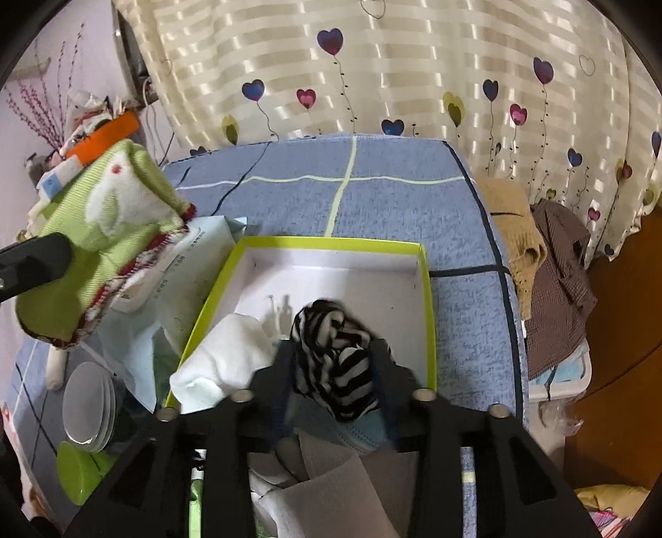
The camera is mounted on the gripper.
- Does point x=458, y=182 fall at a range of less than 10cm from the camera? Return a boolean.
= False
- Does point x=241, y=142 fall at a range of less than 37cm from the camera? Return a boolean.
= False
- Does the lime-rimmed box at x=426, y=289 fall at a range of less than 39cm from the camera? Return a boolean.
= True
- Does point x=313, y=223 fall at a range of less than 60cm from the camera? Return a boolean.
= True
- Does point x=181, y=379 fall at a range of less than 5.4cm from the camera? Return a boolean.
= False
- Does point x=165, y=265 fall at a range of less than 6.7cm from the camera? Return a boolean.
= False
